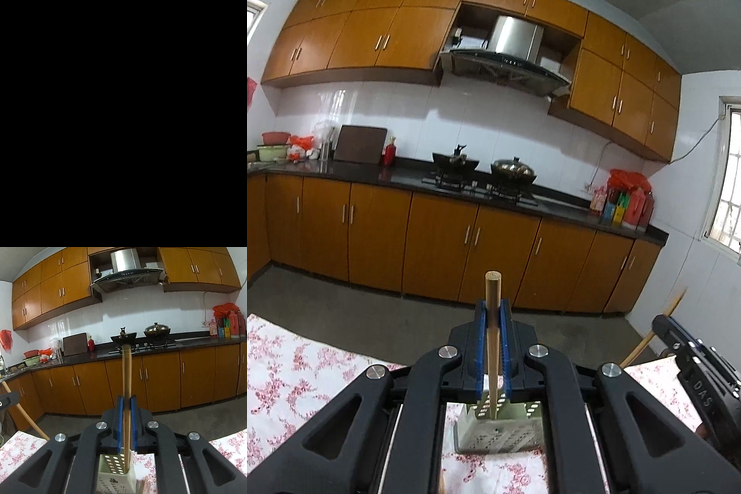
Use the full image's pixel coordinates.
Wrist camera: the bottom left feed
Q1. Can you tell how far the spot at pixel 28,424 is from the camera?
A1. ~1.36 m

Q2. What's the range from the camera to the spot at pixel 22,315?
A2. ~1.57 m

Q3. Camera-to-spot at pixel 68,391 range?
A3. ~1.53 m

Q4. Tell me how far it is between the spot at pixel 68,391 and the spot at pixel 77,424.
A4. ~0.43 m

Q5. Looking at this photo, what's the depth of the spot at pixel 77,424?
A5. ~1.52 m

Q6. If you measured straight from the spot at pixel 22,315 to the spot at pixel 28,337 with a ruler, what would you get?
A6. ~0.59 m

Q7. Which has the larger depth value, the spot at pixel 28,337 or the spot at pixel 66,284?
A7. the spot at pixel 28,337

